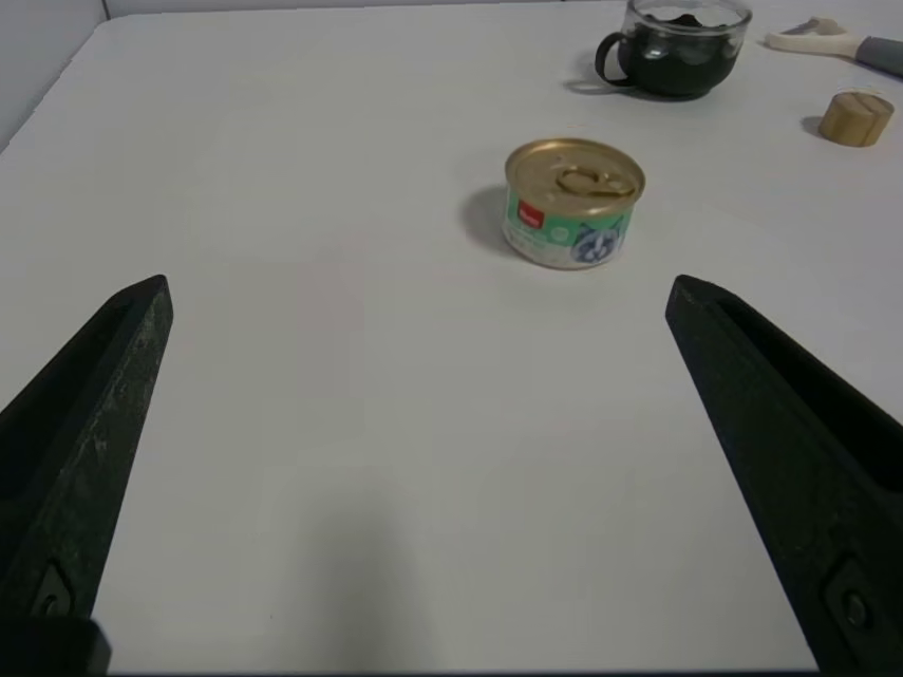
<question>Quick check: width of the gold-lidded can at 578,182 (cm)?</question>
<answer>5.8cm</answer>
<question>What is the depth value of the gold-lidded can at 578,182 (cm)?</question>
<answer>33.3cm</answer>
